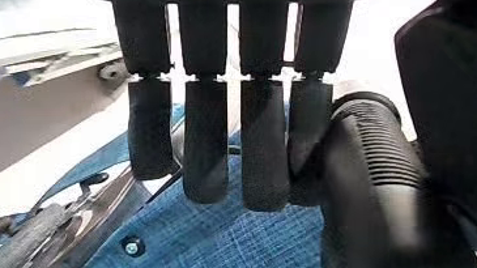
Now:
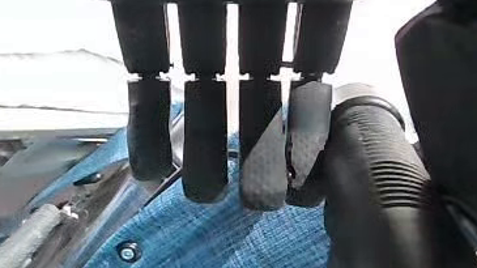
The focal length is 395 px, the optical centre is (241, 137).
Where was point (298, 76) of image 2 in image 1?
moved
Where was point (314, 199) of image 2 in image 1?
on the gripper
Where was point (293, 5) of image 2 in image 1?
on the gripper
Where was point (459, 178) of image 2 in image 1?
on the gripper
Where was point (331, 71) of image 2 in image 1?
on the gripper
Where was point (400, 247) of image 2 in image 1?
on the gripper
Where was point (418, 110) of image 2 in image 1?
on the gripper
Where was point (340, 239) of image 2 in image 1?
on the gripper
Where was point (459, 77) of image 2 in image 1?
on the gripper
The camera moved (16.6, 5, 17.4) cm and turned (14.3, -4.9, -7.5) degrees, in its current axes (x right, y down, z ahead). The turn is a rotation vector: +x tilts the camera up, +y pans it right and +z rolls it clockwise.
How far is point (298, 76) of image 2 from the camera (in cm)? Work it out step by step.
Same point in image 1: it moved, so can't triangulate
Estimated depth ≈ 12.2 cm
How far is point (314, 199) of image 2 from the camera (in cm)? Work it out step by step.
Same point in image 1: it moves with the camera, so can't triangulate
Estimated depth ≈ 12.4 cm
